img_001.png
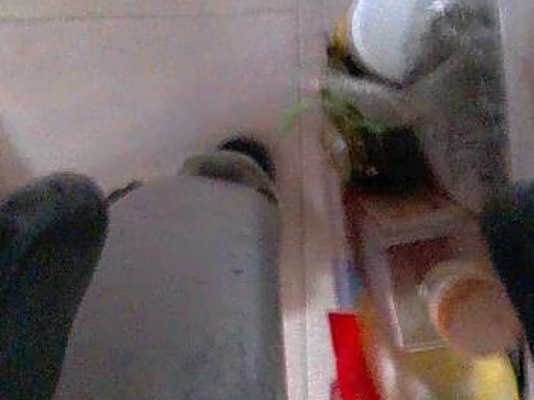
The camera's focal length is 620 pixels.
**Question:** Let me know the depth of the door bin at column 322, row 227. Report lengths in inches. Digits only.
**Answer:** 25

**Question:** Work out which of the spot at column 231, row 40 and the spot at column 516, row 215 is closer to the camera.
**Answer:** spot at column 516, row 215

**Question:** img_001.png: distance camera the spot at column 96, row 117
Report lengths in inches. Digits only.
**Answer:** 23

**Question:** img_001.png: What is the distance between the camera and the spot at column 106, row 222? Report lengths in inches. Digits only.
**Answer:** 4

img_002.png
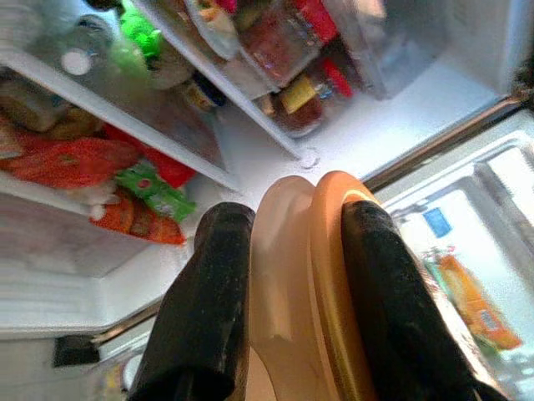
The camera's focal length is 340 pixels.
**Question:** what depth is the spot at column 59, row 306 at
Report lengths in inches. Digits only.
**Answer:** 30

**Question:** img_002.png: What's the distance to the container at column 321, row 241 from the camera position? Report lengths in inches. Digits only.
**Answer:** 3

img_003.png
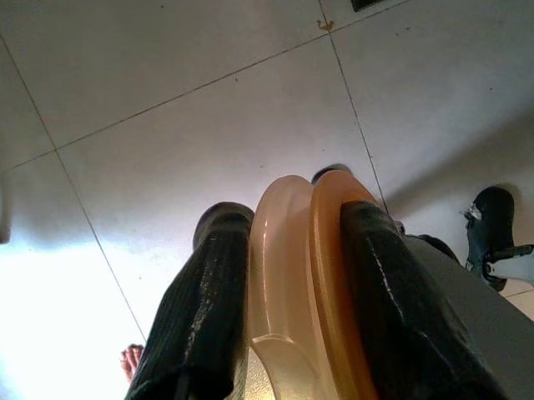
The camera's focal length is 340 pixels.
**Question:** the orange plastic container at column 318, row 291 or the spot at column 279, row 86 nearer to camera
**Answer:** orange plastic container at column 318, row 291

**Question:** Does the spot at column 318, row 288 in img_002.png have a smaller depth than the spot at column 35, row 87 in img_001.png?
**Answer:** Yes

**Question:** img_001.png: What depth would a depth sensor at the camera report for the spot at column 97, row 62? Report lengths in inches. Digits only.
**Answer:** 23

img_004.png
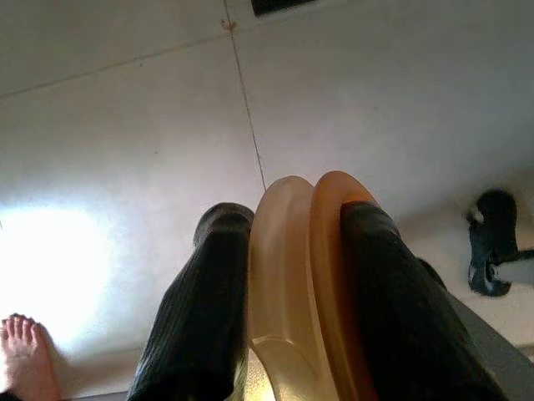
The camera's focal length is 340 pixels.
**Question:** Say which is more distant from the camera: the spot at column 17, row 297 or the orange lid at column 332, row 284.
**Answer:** spot at column 17, row 297

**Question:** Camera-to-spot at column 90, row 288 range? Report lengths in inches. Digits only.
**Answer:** 28

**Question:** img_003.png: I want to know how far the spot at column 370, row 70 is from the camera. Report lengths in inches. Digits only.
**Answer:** 23

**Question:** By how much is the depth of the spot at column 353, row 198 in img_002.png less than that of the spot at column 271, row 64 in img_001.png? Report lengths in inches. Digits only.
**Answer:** 19

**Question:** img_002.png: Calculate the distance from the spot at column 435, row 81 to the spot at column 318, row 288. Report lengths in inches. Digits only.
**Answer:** 25

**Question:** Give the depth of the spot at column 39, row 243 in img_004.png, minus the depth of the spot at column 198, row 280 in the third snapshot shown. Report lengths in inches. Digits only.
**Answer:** 26

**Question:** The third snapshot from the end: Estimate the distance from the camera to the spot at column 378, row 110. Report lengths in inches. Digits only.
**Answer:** 25

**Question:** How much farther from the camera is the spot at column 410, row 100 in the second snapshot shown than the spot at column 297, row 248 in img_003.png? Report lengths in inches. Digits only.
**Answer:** 21

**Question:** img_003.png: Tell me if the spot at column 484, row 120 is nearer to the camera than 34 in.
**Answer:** Yes

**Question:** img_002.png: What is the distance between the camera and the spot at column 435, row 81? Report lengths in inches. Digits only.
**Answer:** 23

